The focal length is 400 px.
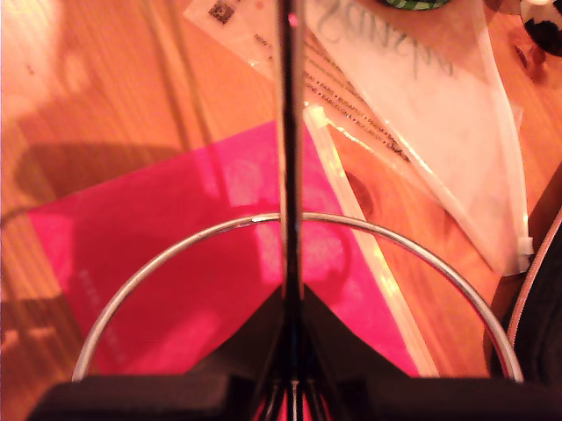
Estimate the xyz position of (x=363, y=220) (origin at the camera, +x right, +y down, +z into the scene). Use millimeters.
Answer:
(45, 5, 234)

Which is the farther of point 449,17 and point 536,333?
point 449,17

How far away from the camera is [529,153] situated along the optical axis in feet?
0.955

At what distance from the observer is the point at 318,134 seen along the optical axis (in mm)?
247

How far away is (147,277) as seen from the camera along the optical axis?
8.31 inches

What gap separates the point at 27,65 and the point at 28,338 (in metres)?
0.141

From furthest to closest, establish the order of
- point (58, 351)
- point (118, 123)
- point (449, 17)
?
1. point (449, 17)
2. point (118, 123)
3. point (58, 351)

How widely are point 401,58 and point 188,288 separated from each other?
204mm

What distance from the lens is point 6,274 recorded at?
0.639 feet

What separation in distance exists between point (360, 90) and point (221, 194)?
11.4 cm

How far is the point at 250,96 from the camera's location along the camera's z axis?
24.0 centimetres

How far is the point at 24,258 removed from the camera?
19.8 centimetres

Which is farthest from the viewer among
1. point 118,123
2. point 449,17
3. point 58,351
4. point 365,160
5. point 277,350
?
point 449,17

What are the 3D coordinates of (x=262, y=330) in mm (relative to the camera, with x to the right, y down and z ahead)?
(-6, 29, 97)

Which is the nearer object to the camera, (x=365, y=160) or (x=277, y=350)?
(x=277, y=350)

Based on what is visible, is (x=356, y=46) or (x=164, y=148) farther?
(x=356, y=46)

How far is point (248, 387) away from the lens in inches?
2.65

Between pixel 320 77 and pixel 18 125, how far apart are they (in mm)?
172

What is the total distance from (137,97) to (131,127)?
0.058 feet

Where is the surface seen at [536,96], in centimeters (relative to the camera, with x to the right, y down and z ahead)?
(18.7, -8.7, 29.9)

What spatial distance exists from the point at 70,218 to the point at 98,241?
0.71 inches

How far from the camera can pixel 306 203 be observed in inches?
9.43

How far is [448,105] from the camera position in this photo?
276 mm
